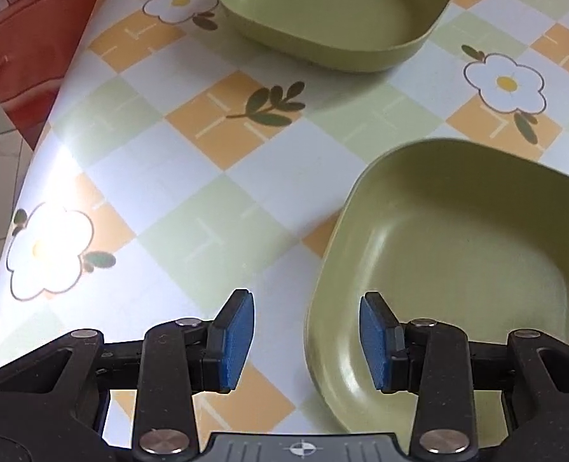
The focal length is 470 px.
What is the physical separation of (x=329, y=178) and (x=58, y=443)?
0.205 m

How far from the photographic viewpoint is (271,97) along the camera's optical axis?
27.5cm

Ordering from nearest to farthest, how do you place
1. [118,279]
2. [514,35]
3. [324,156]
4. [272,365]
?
[272,365] → [118,279] → [324,156] → [514,35]

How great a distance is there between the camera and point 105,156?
0.260 m

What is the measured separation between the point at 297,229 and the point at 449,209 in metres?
0.074

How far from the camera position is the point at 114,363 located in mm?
95

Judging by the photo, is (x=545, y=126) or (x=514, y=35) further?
(x=514, y=35)

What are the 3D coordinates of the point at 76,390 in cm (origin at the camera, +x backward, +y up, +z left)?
(-7.5, -2.9, 3.6)

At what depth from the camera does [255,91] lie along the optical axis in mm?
277

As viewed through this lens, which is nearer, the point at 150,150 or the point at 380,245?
the point at 380,245

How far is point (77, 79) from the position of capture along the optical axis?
0.969 ft

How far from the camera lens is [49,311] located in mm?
216

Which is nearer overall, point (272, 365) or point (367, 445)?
point (367, 445)

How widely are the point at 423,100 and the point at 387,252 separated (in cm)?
11.6

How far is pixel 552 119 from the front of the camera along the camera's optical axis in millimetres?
263

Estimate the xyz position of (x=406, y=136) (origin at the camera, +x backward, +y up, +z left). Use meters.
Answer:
(-0.258, 0.052, -0.069)

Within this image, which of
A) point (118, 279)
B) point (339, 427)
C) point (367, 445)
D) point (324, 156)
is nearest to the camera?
point (367, 445)

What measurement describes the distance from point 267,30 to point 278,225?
0.384 feet

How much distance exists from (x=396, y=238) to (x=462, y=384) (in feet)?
0.455

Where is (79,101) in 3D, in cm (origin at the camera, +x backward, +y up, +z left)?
(-28.4, 8.2, 13.6)

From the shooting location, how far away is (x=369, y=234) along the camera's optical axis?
20.7cm

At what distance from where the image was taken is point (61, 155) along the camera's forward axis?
262 mm
